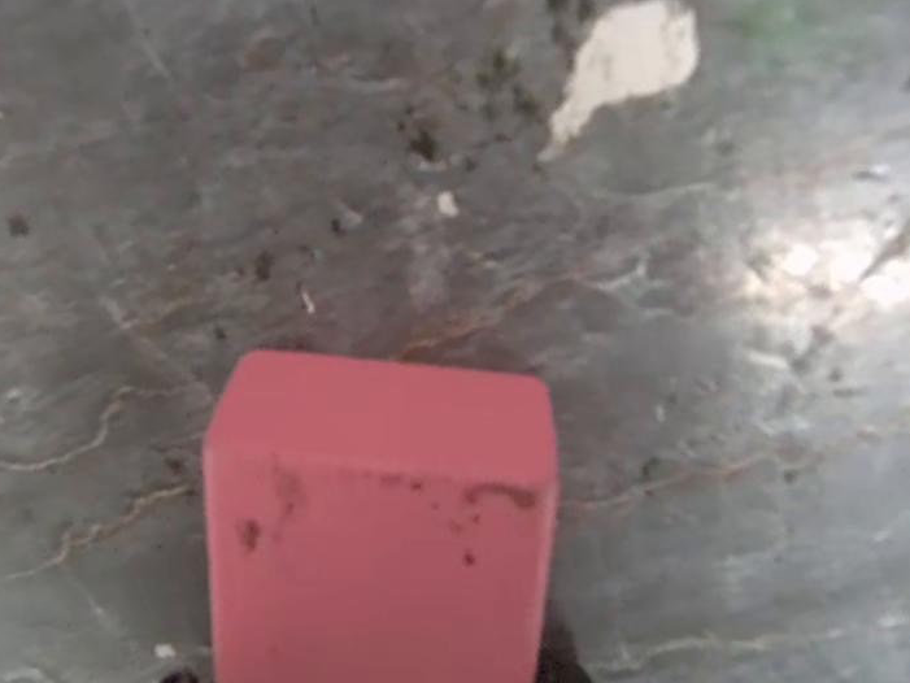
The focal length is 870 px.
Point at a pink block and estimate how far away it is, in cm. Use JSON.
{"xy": [399, 534], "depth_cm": 7.0}
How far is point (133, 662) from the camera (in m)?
0.10
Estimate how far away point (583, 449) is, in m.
0.08
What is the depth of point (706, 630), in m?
0.09
